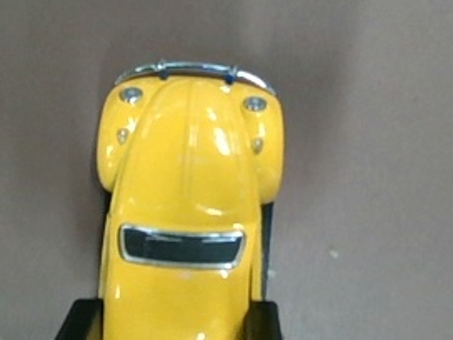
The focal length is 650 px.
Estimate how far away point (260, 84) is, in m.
0.17
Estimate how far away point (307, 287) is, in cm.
18.3
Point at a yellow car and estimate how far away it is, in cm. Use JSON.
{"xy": [189, 130], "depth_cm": 15.6}
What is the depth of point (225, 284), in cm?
15.1
